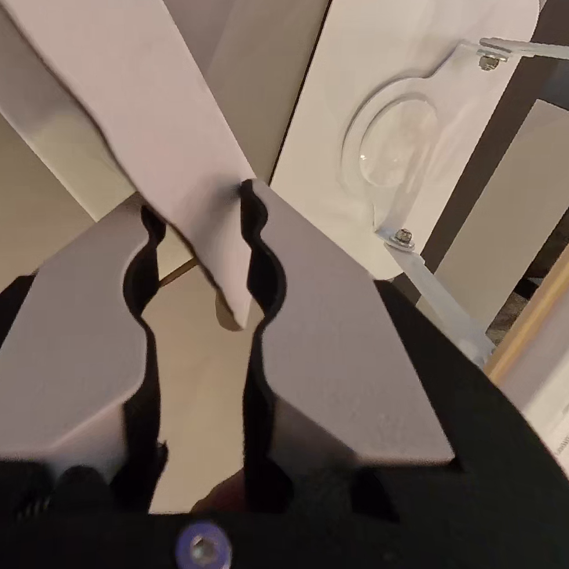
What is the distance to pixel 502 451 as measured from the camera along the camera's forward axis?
7.3 cm

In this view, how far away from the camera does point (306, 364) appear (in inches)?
3.15

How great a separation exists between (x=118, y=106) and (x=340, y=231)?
0.272 m

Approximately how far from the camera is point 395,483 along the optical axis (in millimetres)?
67

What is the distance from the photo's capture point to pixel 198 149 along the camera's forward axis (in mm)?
119

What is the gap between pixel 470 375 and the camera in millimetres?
83

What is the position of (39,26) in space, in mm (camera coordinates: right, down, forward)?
(-44, -47, 73)

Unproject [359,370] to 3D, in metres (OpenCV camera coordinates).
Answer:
(0.011, 0.013, 0.081)

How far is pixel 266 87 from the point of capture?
0.853 feet

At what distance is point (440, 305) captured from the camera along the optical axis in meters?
0.298

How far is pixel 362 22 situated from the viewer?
26.4 centimetres

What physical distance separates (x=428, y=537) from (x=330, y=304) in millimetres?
40

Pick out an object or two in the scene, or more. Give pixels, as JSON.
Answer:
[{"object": "clear domed fitting", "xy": [409, 97]}]
